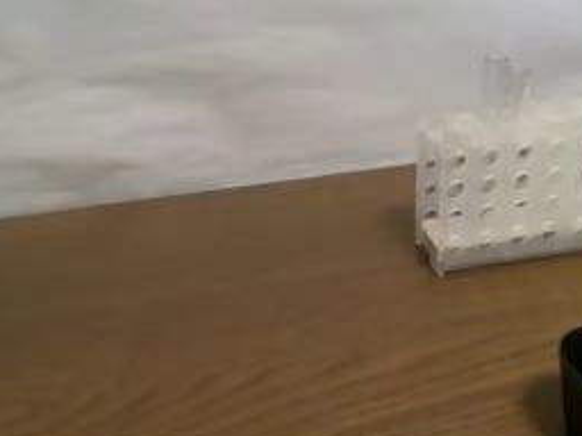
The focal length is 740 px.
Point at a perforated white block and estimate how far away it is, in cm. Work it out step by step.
Location: (555, 180)
Endpoints: (551, 103), (572, 249)
Span in the image = √((572 - 551)² + (249 - 103)²) = 148 px
True span ≈ 10.0 cm
Depth = focal length × true span / span in the image = 740 × 10.0 / 148 = 50.0 cm
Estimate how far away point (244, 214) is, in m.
0.602
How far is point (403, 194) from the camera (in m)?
0.609
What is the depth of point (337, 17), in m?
0.584
